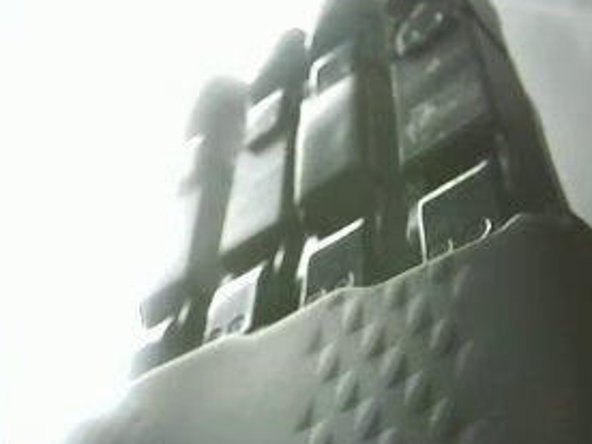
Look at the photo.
> Tell me how far into the scene the spot at (533, 24) sits, measured from the camera.
0.267 meters
> Depth estimate for the spot at (129, 31), please.
0.365 meters
> Give me the range from the camera to the spot at (157, 52).
0.367 meters
> How far would I have to move to get from the spot at (129, 31) to the spot at (533, 24) in a straight line?
0.201 meters
